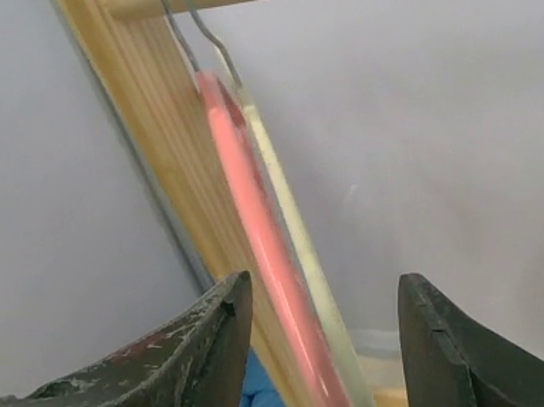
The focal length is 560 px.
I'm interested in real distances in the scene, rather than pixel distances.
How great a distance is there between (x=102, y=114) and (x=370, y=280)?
1.303 feet

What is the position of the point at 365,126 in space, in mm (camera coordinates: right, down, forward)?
(103, -84, 605)

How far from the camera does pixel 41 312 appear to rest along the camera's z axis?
0.620 metres

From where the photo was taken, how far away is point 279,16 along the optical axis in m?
0.579

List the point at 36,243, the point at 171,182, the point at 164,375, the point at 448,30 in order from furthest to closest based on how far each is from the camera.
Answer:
the point at 36,243 > the point at 448,30 > the point at 171,182 > the point at 164,375

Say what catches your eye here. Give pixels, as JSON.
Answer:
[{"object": "pink plastic hanger", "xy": [257, 207]}, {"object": "thin pale cream hanger", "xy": [343, 362]}]

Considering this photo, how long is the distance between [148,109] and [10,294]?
0.381 m

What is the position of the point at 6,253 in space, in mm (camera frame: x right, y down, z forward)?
(-262, 50, 585)

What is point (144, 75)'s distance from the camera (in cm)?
29.1

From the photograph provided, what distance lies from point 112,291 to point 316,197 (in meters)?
0.275

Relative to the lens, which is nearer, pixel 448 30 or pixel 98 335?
pixel 448 30

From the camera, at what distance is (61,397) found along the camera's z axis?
7.5 cm

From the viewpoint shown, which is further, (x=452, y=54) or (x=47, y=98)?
(x=47, y=98)

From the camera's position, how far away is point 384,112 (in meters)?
0.584

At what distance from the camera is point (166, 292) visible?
0.790 metres

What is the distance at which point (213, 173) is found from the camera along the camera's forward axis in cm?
33.8

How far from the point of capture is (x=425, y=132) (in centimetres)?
57.4

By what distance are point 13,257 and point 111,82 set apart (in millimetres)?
372
